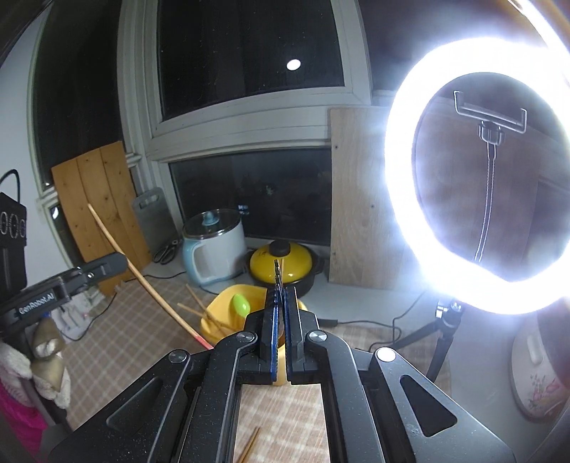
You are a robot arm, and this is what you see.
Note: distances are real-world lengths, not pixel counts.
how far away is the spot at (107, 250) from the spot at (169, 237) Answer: 27.2 centimetres.
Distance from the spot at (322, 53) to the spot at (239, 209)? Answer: 52.0 centimetres.
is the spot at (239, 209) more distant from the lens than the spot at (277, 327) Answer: Yes.
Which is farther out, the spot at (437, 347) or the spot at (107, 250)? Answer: The spot at (107, 250).
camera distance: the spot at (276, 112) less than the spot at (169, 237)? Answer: Yes.
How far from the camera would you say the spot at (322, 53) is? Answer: 35.6 centimetres.
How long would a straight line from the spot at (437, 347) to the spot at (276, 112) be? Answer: 53.6 centimetres.
